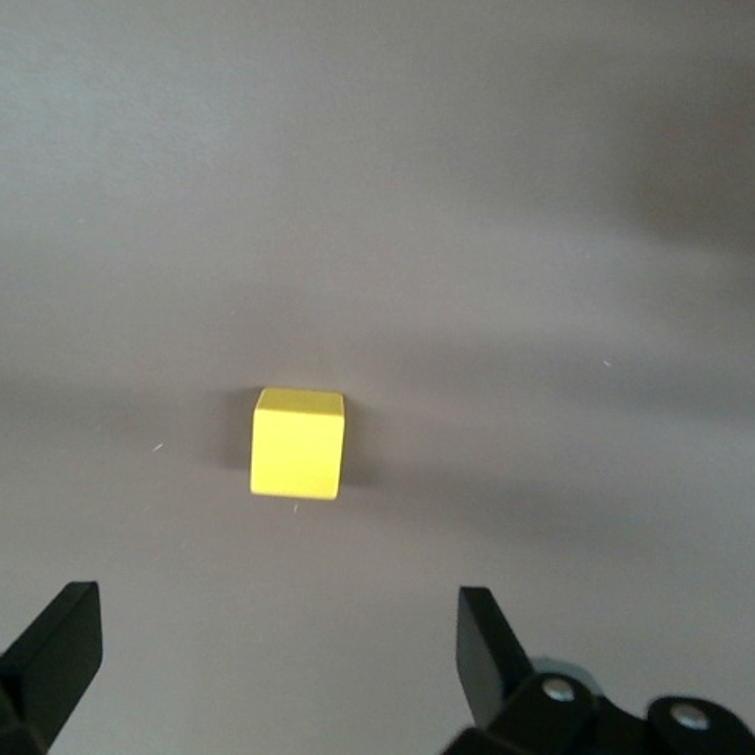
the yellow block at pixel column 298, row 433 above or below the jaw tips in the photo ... above
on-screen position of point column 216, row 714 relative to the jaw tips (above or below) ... below
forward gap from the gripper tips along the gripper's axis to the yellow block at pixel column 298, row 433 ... 17.6 cm
